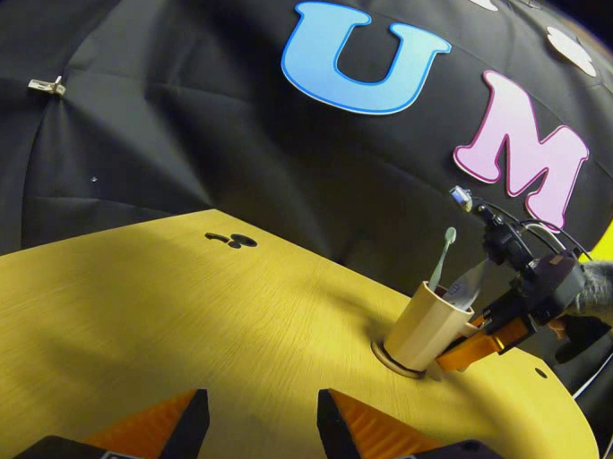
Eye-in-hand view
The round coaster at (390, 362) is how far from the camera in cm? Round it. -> 31 cm
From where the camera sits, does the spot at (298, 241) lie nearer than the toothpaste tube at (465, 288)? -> no
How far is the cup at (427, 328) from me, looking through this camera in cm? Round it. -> 29 cm
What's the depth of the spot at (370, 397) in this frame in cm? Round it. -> 23 cm
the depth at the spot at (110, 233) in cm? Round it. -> 34 cm
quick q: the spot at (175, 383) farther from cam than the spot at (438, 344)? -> no
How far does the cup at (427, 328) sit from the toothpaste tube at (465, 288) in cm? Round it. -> 7 cm
